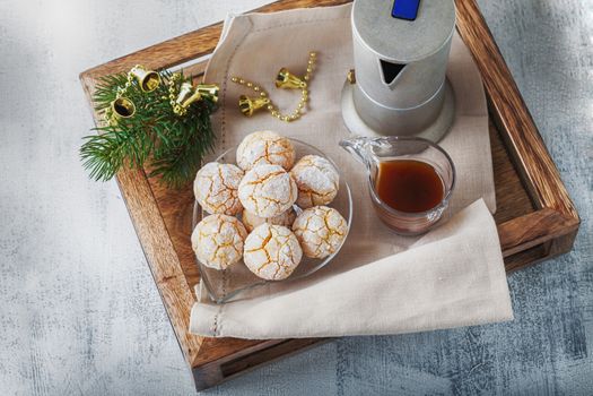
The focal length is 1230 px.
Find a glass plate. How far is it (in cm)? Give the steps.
Pixel: (238, 270)
Edges: (209, 294), (339, 171)
Span in the image = √((339 − 209)² + (294 − 171)²) = 179 px
Actual span ≈ 13.8 cm
Distance from the camera = focal length × actual span / span in the image = 1230 × 13.8 / 179 = 94.8 cm
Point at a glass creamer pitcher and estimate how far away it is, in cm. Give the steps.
Pixel: (406, 180)
Edges: (367, 137), (439, 218)
Span in the image = √((439 − 367)² + (218 − 137)²) = 108 px
Actual span ≈ 8.5 cm
Distance from the camera = focal length × actual span / span in the image = 1230 × 8.5 / 108 = 96.8 cm
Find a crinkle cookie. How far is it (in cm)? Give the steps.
Pixel: (272, 251)
Edges: (245, 240), (298, 263)
Span in the image = √((298 − 245)² + (263 − 240)²) = 58 px
Actual span ≈ 4.3 cm
Distance from the camera = focal length × actual span / span in the image = 1230 × 4.3 / 58 = 91.2 cm
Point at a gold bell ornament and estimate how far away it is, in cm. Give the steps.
Pixel: (194, 95)
Edges: (173, 106), (218, 86)
Span in the image = √((218 − 173)² + (106 − 86)²) = 49 px
Actual span ≈ 3.9 cm
Distance from the camera = focal length × actual span / span in the image = 1230 × 3.9 / 49 = 97.9 cm
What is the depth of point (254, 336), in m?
0.922
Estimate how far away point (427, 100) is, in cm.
94.7
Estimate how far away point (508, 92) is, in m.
0.990
